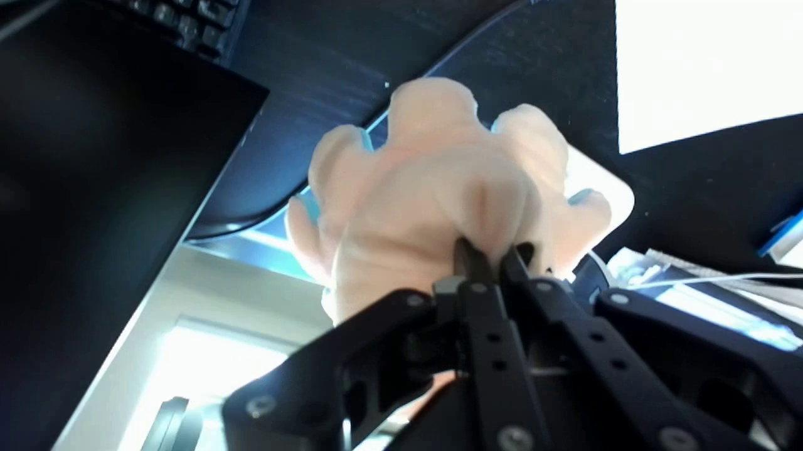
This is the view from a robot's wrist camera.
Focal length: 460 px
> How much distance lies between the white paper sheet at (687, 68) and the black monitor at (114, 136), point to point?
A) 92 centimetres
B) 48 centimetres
B) 48 centimetres
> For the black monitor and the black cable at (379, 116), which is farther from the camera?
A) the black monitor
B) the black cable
B) the black cable
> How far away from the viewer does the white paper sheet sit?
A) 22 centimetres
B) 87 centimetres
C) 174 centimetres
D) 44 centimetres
D) 44 centimetres
